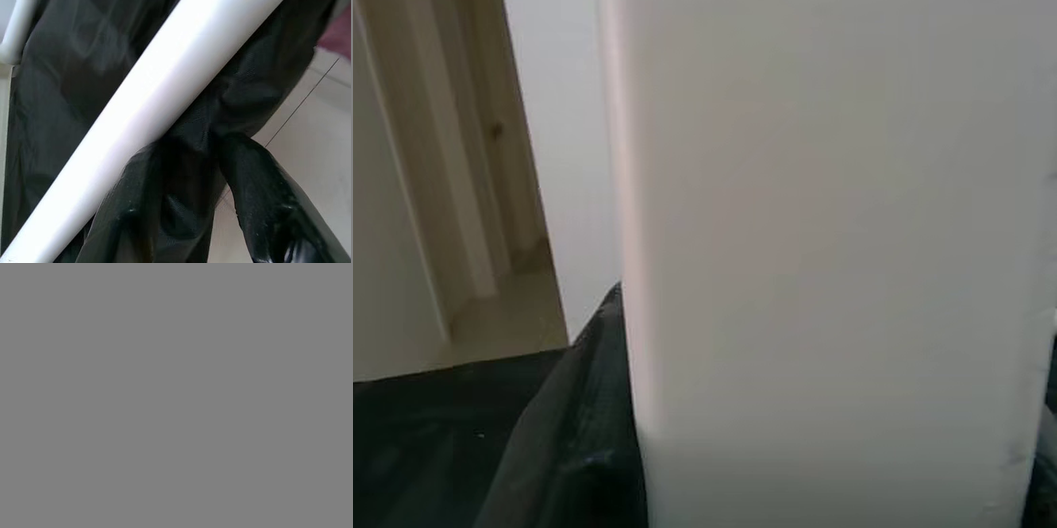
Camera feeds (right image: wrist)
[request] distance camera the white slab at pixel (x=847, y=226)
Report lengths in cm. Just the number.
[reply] 5
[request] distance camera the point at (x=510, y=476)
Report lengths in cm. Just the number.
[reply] 6
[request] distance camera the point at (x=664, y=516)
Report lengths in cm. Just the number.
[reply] 6
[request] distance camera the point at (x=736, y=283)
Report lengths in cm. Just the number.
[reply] 6
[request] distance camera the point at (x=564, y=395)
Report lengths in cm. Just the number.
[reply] 6
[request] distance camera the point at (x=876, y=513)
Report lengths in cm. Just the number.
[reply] 6
